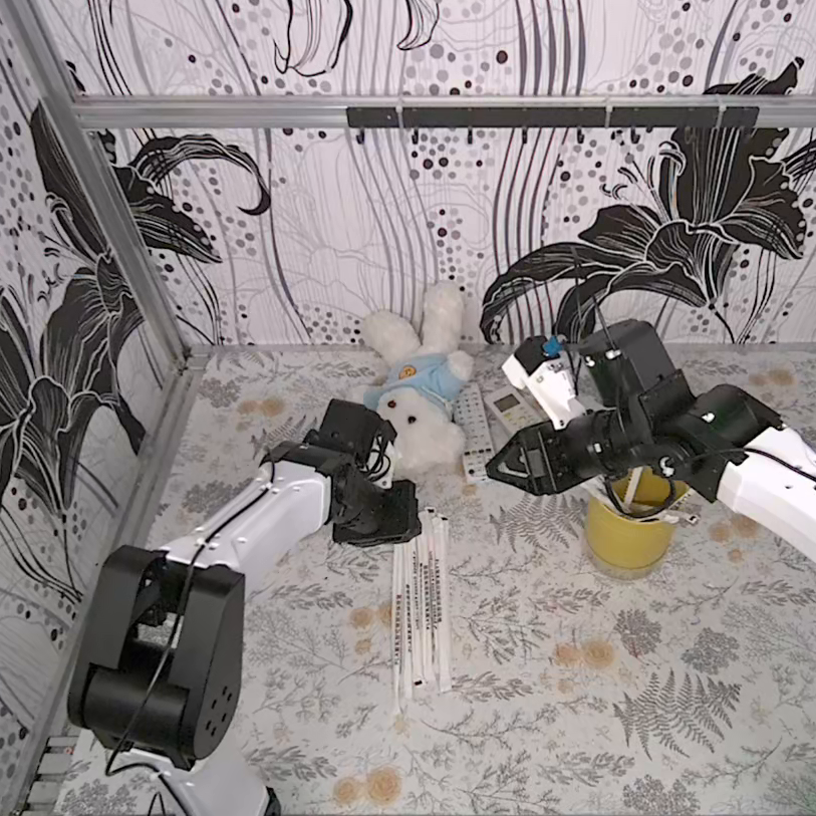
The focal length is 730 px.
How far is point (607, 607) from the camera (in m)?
0.94
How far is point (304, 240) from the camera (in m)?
1.11
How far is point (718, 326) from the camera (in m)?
1.25
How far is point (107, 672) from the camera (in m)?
0.48
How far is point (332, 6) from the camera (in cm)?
85.8
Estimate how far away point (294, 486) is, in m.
0.63
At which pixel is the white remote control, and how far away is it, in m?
(470, 411), 1.131 m
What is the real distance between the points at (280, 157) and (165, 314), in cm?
35.9
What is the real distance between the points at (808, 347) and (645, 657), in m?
0.66
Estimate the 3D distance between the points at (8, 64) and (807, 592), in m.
1.16
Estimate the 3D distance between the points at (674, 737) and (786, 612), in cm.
22.7
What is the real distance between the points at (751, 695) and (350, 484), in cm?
54.3
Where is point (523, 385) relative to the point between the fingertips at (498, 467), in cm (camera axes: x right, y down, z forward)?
2.3, -8.3, -6.0
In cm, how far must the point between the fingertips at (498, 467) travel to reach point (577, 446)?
12.4
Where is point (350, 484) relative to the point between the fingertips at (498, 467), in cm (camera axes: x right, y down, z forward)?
-14.5, 1.3, -5.0
